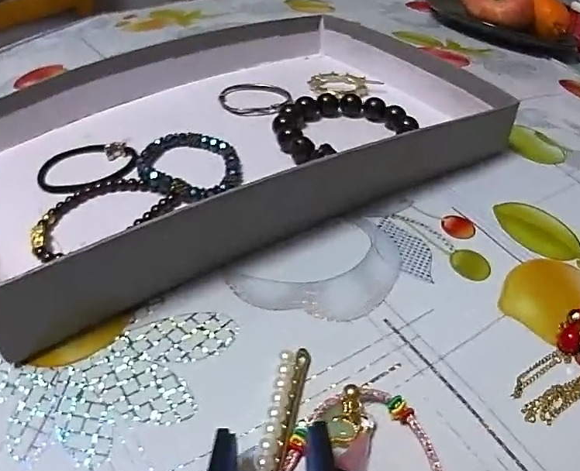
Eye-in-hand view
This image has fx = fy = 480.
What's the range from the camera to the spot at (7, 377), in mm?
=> around 146 millimetres
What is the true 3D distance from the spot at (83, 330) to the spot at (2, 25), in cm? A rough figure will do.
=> around 113 centimetres
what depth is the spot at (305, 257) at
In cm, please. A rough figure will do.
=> around 20 centimetres
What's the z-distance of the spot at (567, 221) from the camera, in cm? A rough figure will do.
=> around 23 centimetres
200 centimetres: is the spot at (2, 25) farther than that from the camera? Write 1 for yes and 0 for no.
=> 0
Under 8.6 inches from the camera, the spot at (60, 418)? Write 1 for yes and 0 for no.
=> 1
